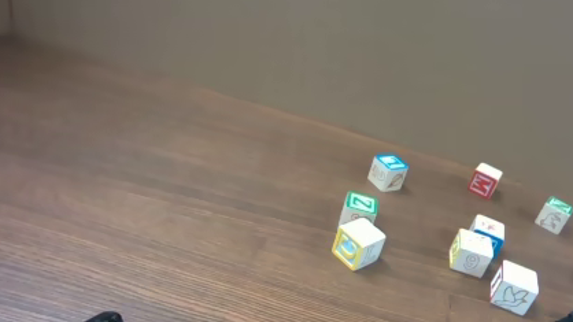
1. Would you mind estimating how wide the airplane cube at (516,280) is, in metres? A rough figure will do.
0.04 m
